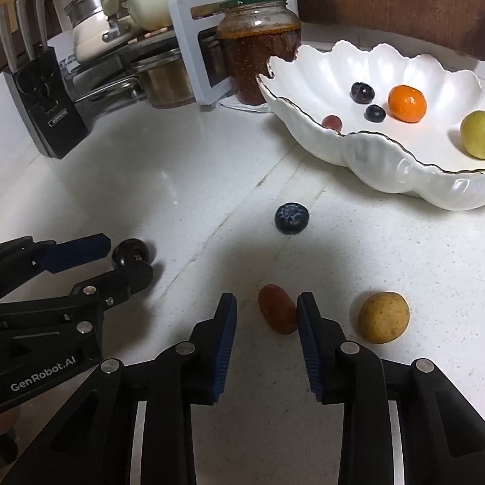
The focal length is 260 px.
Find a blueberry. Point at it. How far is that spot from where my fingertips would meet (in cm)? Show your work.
Where the fingertips would meet: pixel (268, 301), depth ≈ 12.9 cm
Blueberry: pixel (291, 217), depth ≈ 16.0 cm
Ahead = object depth − fingertip depth = 16.0 − 12.9 = 3.1 cm
Right of the fingertips ≈ 1.5 cm
Down from the fingertips ≈ -4.5 cm
Straight-line distance = √(ahead² + right² + down²) = √(3.1² + 1.5² + (-4.5)²) = 5.7 cm
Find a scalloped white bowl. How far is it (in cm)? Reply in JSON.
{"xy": [312, 88], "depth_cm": 25.0}
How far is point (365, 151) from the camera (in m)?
0.12
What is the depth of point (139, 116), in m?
0.36
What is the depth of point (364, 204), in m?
0.18
